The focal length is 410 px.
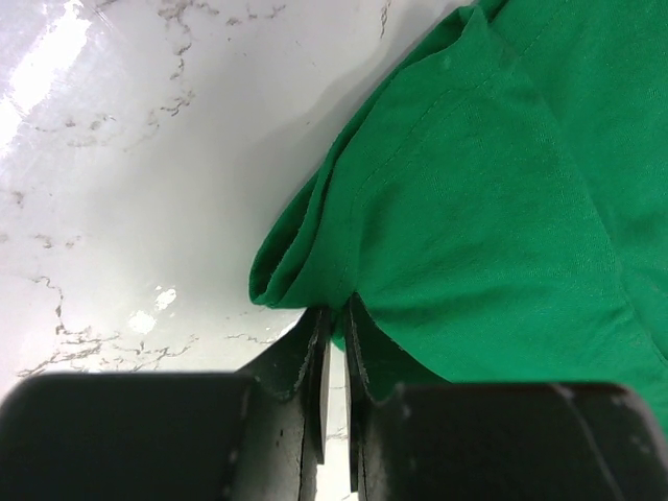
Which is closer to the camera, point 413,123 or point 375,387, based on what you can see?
point 375,387

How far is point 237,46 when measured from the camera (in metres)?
0.10

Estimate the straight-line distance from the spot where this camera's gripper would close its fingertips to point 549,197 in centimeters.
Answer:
9.1

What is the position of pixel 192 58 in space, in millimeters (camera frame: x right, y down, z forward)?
(-36, -47, 99)

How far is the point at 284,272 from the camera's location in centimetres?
13.1

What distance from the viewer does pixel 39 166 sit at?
0.10 meters

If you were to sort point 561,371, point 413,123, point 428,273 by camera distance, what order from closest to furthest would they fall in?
point 413,123
point 428,273
point 561,371

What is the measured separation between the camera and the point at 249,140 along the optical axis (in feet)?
0.37

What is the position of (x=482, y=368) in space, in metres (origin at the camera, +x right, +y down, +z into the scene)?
(0.070, 0.058, 0.201)

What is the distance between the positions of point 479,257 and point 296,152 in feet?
0.27

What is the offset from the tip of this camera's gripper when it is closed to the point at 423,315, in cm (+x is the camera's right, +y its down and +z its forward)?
(3.5, 0.7, 1.4)

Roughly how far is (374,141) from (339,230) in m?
0.03

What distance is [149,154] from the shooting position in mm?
106

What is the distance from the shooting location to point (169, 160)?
10.9cm

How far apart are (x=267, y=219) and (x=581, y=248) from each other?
0.13 m

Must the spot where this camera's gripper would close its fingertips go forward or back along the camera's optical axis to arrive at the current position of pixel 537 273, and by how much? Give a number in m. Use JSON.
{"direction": "forward", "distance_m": 0.020}

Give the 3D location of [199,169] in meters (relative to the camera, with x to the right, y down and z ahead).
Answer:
(-0.039, -0.023, 0.113)

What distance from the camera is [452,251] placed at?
152mm

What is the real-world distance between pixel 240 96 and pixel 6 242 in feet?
0.23

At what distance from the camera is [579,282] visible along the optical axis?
183mm

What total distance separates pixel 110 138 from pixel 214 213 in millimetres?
33

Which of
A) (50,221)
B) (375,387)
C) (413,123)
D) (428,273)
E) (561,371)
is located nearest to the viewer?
(375,387)

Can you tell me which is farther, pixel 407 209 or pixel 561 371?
pixel 561 371

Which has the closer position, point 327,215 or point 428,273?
point 327,215

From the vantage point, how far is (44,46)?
0.289 feet

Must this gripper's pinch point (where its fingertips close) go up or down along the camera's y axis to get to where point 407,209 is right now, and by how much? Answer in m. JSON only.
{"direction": "up", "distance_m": 0.033}
